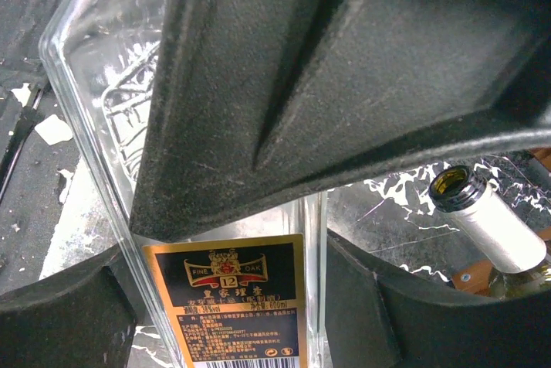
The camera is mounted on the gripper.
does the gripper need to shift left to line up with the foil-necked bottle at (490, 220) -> no
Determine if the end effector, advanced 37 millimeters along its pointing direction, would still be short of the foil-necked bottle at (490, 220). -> no
